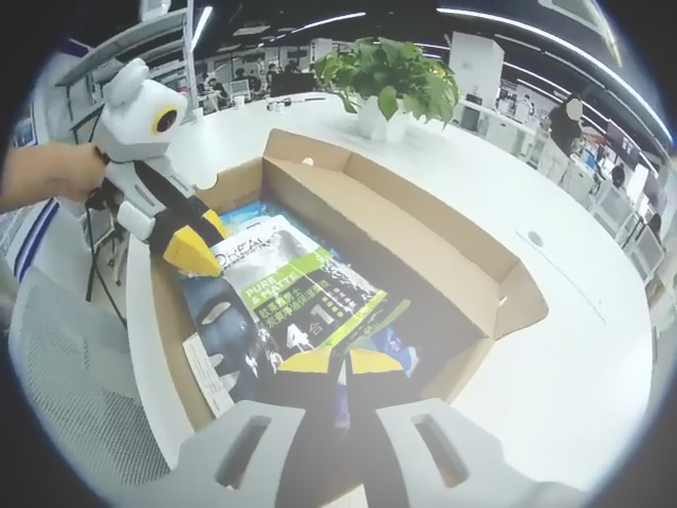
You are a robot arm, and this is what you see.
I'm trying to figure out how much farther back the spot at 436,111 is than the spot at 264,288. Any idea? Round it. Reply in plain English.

By about 11 inches.

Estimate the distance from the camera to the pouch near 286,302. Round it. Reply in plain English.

6 inches or so.

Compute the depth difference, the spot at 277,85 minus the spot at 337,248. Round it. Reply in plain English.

Looks like 78 inches.

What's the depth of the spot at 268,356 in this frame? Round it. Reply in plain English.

The camera is 5 inches from the spot at 268,356.

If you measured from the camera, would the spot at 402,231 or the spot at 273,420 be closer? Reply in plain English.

Pretty sure it's the spot at 273,420.

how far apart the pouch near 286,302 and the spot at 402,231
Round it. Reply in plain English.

Just about 5 inches.

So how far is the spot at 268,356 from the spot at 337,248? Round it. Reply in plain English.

Approximately 4 inches.

